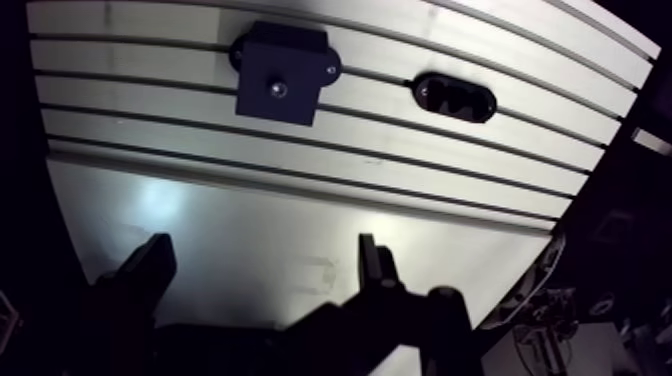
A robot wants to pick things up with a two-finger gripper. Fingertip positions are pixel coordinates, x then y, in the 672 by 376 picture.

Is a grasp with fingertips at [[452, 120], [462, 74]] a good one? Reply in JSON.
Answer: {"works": true}

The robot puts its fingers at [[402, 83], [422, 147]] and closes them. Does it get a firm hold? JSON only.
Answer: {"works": false, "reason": "misses"}

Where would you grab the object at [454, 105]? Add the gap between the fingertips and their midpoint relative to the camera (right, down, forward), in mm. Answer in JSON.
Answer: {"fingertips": [[447, 125], [462, 69]], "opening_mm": 72, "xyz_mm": [138, -112, 404]}

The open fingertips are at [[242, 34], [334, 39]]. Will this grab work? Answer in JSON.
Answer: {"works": true}

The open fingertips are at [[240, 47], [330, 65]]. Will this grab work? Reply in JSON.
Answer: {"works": true}

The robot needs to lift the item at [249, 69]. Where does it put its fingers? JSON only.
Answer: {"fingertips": [[235, 67], [328, 83]]}

